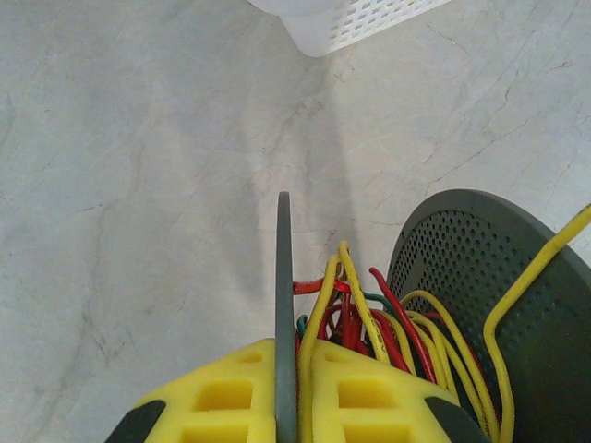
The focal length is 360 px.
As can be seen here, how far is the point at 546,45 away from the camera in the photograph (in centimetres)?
28.2

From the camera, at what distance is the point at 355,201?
275 millimetres

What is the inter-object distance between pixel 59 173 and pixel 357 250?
25.7cm

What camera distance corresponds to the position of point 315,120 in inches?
11.45

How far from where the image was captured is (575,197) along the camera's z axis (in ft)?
0.848

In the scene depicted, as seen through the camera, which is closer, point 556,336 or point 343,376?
point 343,376

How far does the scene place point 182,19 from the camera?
32.2 cm

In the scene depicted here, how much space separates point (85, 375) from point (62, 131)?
204 millimetres

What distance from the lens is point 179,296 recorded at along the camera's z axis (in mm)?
276

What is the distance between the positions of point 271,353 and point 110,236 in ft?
0.830

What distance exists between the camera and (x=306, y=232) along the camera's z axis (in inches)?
10.82

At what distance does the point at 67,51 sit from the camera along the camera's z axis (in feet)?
1.080

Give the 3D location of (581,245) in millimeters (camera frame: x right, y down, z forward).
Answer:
(205, 16, 252)

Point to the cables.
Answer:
[343,281]

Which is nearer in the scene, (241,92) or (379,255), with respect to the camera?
(379,255)

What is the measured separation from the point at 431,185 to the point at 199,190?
179 millimetres

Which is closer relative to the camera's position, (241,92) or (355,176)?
(355,176)

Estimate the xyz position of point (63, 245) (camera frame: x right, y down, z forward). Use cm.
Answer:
(-18.5, 1.9, 29.4)
